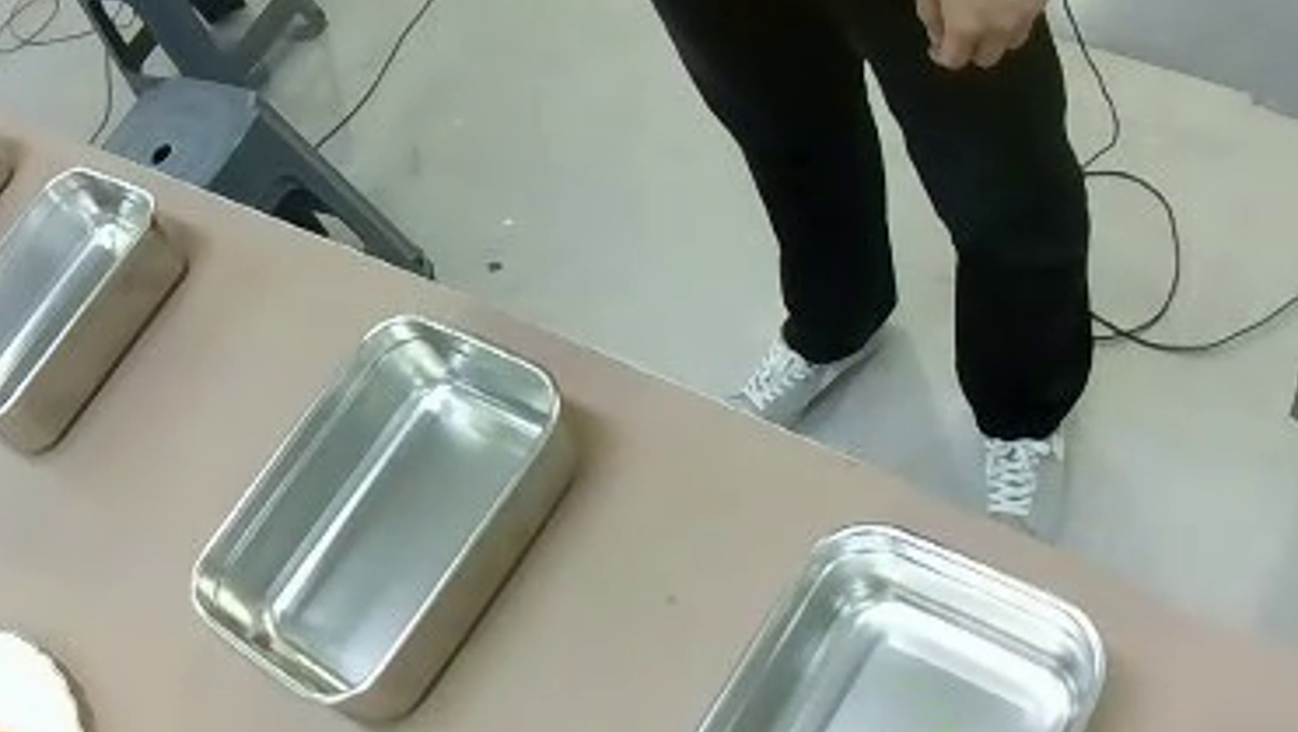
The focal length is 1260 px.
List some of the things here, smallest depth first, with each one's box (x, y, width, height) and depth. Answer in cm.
- rectangular metal container: [192, 319, 382, 402], 63.6 cm
- gray plastic stool: [105, 81, 329, 196], 160.3 cm

